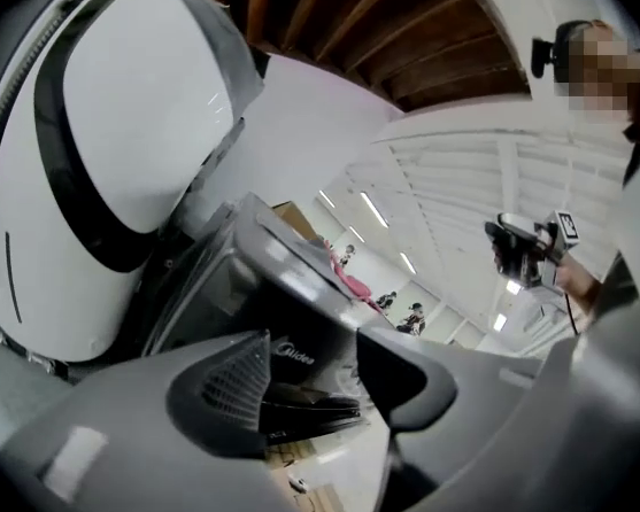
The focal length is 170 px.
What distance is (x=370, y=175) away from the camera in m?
3.12

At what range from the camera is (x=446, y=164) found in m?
1.67

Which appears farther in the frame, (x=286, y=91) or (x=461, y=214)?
(x=461, y=214)

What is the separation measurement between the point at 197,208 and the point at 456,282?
16.611ft

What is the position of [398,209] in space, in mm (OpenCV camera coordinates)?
(1657, -971, 3419)

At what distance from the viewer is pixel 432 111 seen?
1.05 meters

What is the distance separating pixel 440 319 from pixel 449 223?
3904mm

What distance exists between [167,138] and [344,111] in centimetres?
160.0

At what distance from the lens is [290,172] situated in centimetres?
135.7

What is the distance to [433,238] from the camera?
3135mm

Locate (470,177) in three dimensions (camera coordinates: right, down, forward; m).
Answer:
(1.733, -0.874, 1.514)

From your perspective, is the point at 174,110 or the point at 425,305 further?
the point at 425,305

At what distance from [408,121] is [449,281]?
4051mm

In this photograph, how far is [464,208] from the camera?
1920mm

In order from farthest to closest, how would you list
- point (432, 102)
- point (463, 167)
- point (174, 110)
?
point (463, 167)
point (432, 102)
point (174, 110)

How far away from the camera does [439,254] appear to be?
3399 mm

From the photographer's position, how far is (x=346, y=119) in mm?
1289

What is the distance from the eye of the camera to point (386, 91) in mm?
1205

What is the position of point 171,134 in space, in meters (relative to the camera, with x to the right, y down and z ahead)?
(-0.218, -0.177, 0.171)

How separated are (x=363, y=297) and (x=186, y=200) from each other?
151.0 centimetres

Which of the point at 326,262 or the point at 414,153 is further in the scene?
the point at 414,153

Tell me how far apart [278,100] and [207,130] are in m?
1.28

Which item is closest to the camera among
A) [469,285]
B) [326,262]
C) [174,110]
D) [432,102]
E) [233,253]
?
[233,253]
